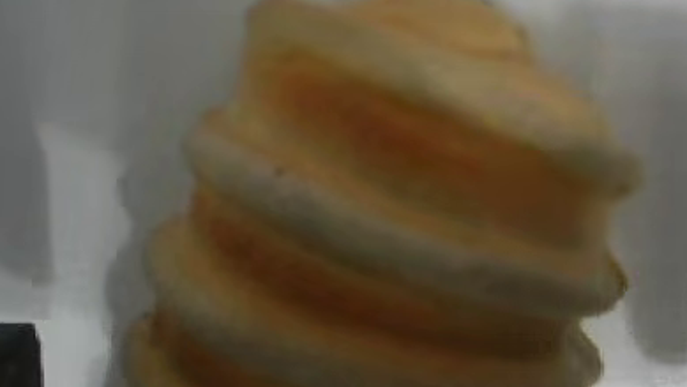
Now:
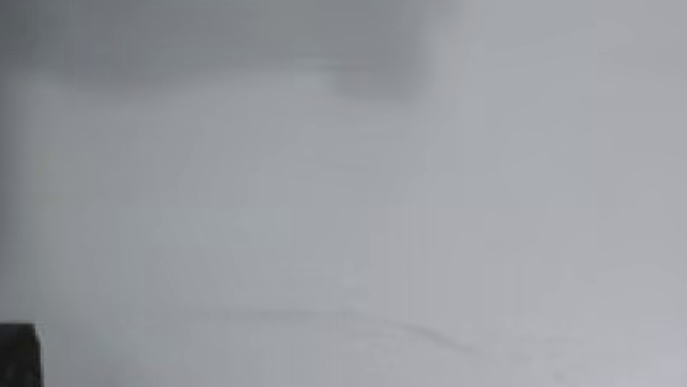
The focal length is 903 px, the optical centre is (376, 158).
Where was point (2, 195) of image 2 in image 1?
out of view
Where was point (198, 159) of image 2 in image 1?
out of view
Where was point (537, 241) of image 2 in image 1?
out of view
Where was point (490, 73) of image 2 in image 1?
out of view
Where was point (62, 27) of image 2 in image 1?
out of view
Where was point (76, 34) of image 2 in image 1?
out of view
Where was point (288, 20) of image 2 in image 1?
out of view
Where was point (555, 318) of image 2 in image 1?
out of view
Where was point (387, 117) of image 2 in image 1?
out of view
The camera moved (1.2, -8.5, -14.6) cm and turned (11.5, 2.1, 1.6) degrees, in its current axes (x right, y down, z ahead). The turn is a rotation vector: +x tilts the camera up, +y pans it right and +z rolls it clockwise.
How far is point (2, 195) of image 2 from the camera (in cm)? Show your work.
Match in image 1: out of view, so can't triangulate
Depth ~ 29.1 cm
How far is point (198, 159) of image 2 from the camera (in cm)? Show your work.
Match in image 1: out of view, so can't triangulate
Depth ~ 28.8 cm
